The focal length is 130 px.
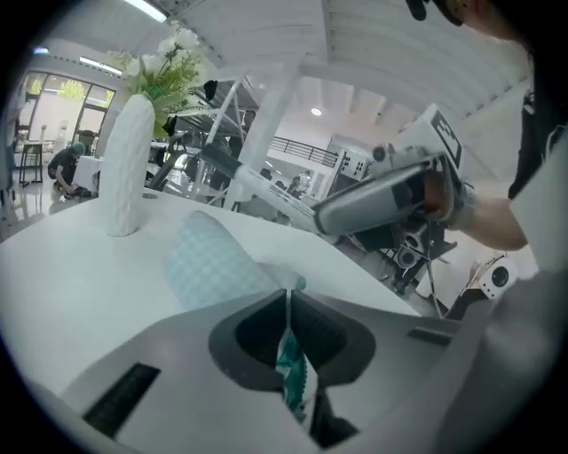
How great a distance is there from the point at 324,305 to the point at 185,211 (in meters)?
0.40

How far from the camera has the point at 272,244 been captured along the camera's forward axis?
14.29 inches

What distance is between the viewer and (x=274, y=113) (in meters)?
1.31

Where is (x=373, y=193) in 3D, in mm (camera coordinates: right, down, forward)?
(63, -24, 87)

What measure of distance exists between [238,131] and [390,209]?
1.83m

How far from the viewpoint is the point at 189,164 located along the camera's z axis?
1.05 metres

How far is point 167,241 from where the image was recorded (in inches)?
7.17

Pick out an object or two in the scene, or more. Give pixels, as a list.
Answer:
- tabletop (72, 285)
- vase (125, 169)
- limp pencil pouch (209, 262)

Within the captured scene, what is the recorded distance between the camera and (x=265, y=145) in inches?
58.63

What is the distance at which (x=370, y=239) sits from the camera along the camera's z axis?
0.14m

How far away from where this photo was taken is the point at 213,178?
179.2 centimetres

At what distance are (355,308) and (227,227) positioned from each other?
0.35 metres

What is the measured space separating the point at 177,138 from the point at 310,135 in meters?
6.43

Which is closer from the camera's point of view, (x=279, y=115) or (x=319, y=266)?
(x=319, y=266)

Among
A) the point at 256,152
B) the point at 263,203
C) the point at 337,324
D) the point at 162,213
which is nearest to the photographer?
the point at 337,324

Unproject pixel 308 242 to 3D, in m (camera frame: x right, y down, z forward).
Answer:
(0.084, 0.063, 0.508)

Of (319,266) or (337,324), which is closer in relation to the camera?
(337,324)

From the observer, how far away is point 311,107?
5.33 m
